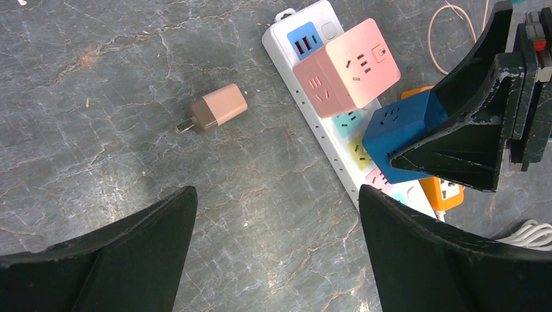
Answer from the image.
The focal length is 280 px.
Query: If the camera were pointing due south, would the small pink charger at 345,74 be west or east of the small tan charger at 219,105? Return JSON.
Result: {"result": "west"}
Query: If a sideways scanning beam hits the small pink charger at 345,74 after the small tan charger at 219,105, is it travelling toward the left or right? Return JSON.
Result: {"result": "right"}
